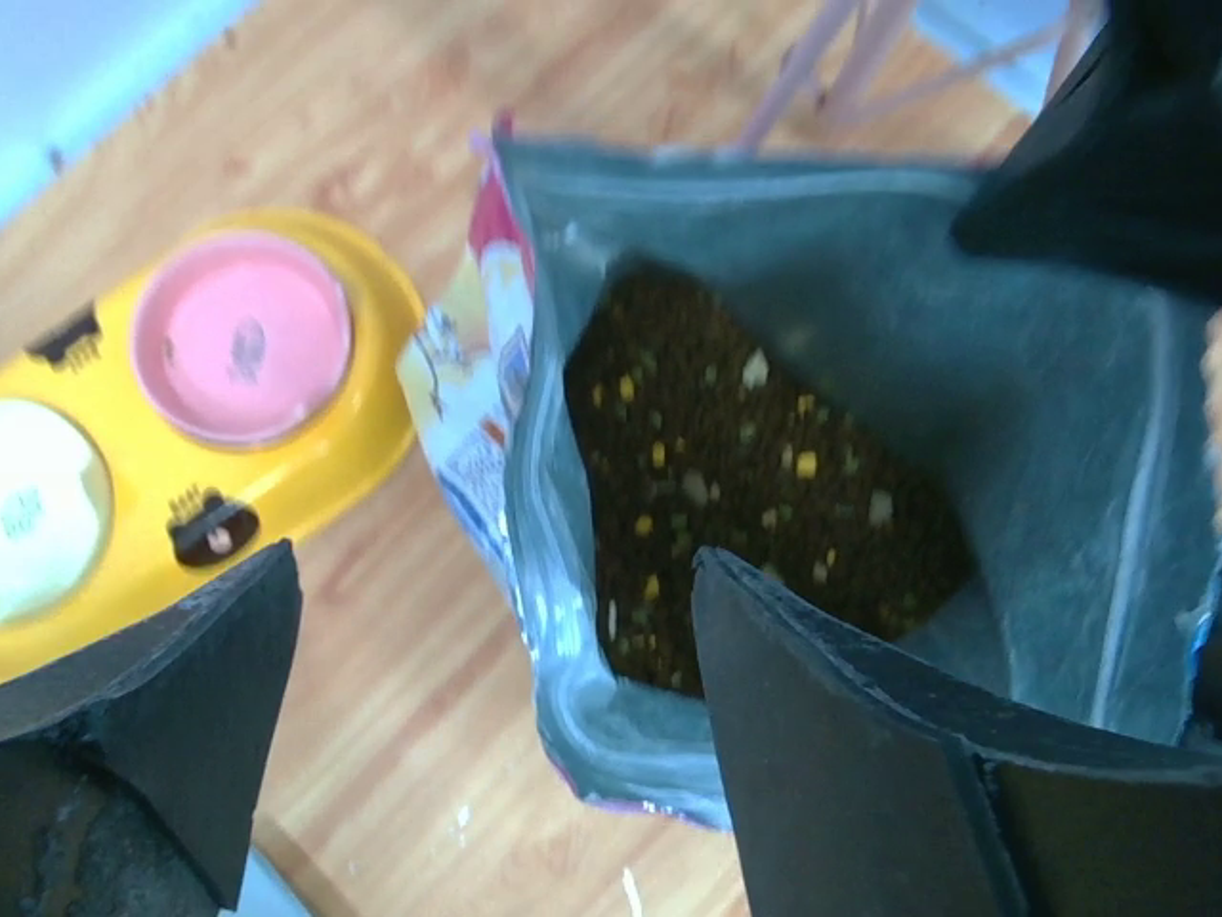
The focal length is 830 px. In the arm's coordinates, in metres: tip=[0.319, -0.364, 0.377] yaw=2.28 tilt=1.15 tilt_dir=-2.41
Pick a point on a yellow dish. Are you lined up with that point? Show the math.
Yellow dish: pixel (350, 480)
Spot straight below the gripper: (528, 646)
Offset right in the picture ≈ -0.109 m
Offset up in the picture ≈ 0.097 m
Picture right, in the arm's axes = (cos(yaw), sin(yaw)) = (cos(2.28), sin(2.28)) = (-0.651, 0.759)
Picture up, in the arm's axes = (-sin(yaw), cos(yaw)) = (-0.759, -0.651)
Move = offset right × picture right + offset up × picture up = -0.109 × (-0.651, 0.759) + 0.097 × (-0.759, -0.651) = (-0.003, -0.146) m
New position = tip + move = (0.319, -0.364) + (-0.003, -0.146) = (0.316, -0.510) m
Distance to move = √((-0.003)² + (-0.146)²) = 0.146 m
Lined up (within 0.02 m)? 0.146 ≥ 0.02, so no
